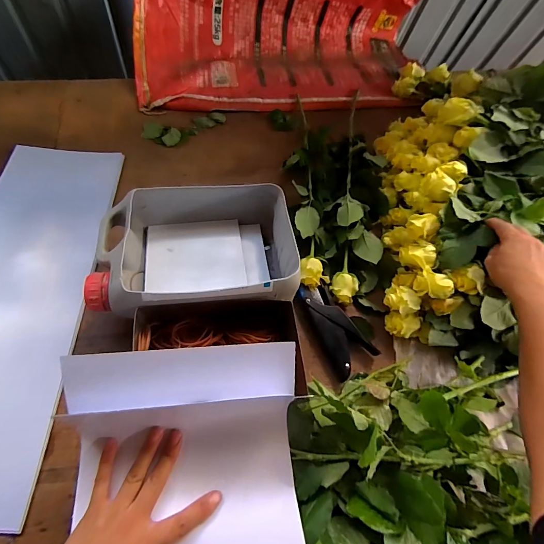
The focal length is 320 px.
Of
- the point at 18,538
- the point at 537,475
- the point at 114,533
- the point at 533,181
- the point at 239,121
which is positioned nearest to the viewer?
the point at 114,533

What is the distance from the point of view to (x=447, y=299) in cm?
50.1

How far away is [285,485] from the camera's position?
332 millimetres

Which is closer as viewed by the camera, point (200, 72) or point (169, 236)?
point (169, 236)

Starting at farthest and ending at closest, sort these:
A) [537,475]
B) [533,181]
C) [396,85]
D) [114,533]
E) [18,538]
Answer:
[396,85] → [533,181] → [18,538] → [537,475] → [114,533]

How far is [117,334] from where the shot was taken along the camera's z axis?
1.608ft

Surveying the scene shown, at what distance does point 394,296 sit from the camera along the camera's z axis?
20.02 inches

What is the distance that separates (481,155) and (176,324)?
54.5cm

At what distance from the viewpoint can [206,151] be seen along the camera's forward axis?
2.136 feet

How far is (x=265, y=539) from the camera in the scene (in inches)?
12.25

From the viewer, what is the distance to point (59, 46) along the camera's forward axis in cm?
73.1

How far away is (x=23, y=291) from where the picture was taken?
1.511 ft

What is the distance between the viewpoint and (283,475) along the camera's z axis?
335mm

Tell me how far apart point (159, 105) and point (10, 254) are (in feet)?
1.426

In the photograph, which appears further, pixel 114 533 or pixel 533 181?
pixel 533 181

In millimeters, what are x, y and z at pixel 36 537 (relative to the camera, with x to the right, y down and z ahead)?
(-281, 313, 367)

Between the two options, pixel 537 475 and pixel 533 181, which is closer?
pixel 537 475

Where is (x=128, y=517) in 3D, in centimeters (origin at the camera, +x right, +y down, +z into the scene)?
(-12.8, 21.3, 28.0)

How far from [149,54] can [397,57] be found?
661 millimetres

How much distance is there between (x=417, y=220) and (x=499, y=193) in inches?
5.20

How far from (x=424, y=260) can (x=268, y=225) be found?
24.7cm

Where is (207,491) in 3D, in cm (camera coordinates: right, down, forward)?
(-6.6, 21.0, 31.8)

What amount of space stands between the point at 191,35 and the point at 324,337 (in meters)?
0.754
